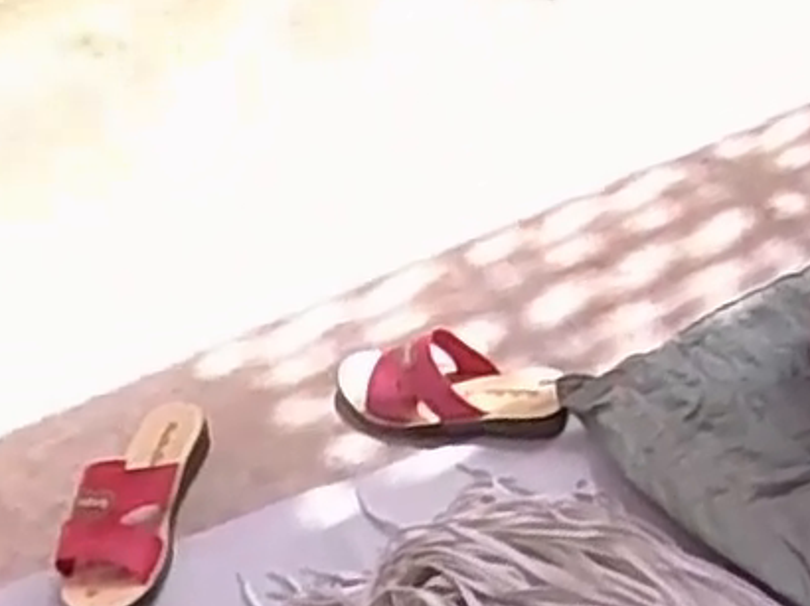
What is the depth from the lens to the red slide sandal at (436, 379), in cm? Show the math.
Edges: (336, 389), (563, 378)
True size parallel to the image plane ≈ 21.5 cm
Size in the image = √((563 − 336)² + (389 − 378)²) = 227 px
Focal length ≈ 1230 px
Distance = focal length × true size ÷ size in the image = 1230 × 21.5 ÷ 227 = 116.5 cm
